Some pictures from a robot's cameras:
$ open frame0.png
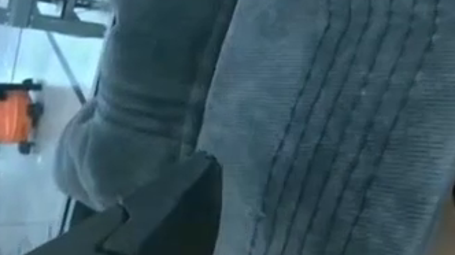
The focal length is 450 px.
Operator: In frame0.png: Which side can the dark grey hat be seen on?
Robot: right
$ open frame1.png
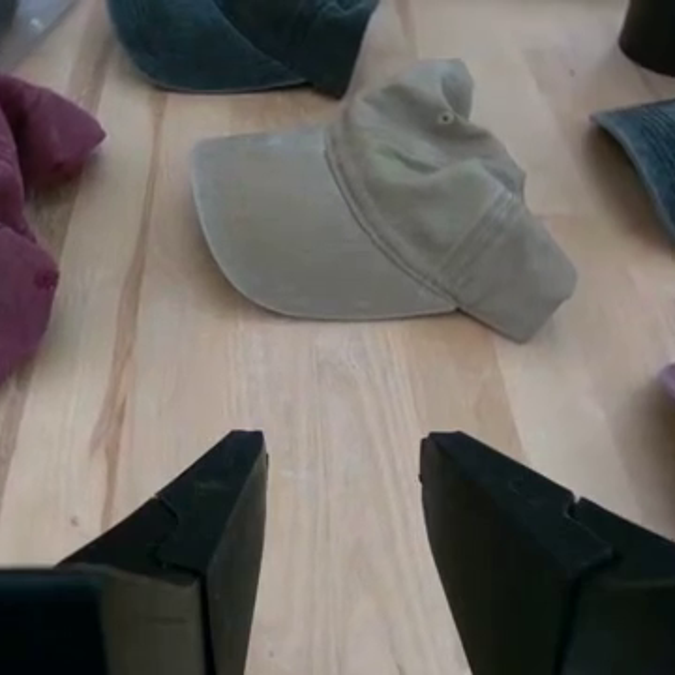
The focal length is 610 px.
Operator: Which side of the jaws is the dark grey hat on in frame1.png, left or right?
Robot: left
